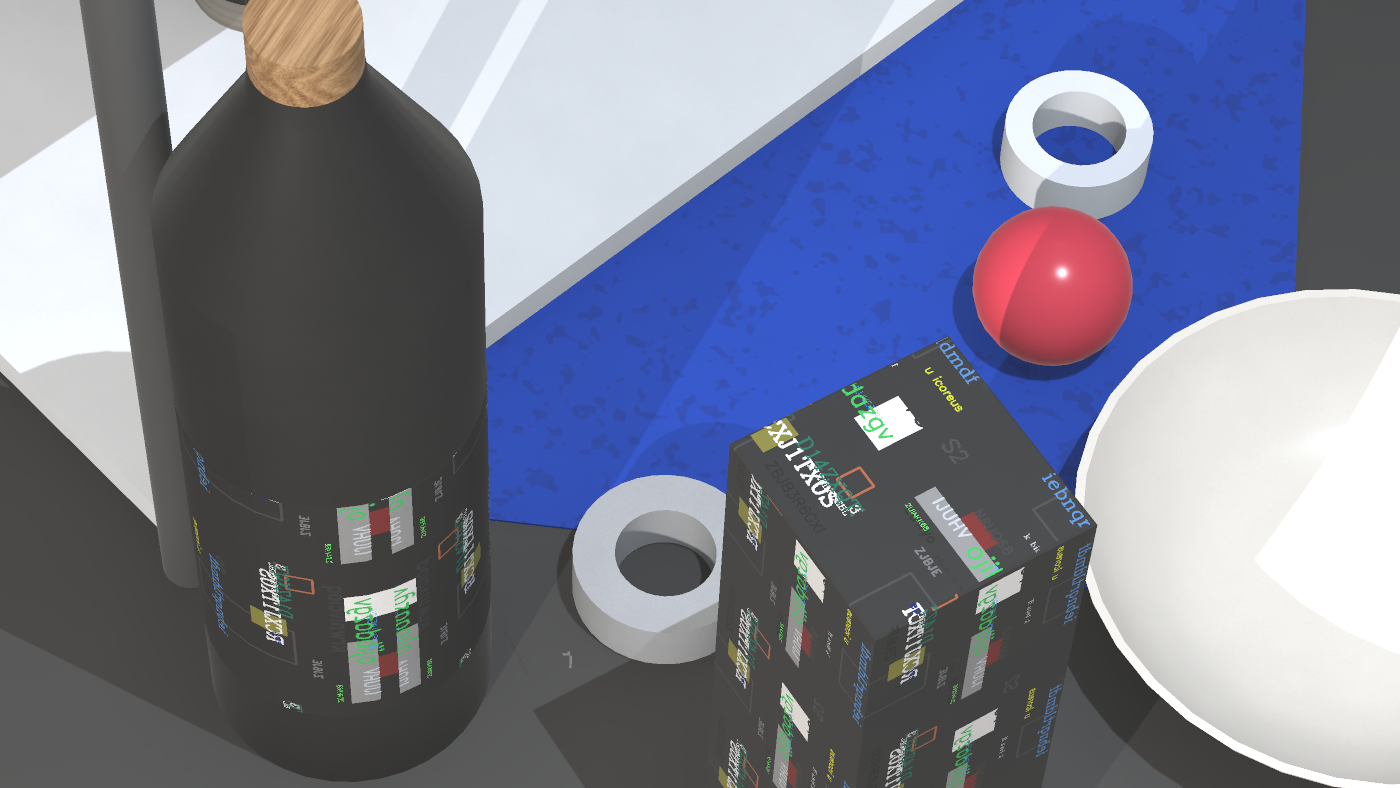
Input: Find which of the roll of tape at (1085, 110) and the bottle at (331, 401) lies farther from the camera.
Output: The roll of tape.
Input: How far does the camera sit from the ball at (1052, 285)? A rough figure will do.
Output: Approx. 4 feet.
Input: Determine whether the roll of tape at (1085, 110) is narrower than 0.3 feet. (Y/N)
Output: Y.
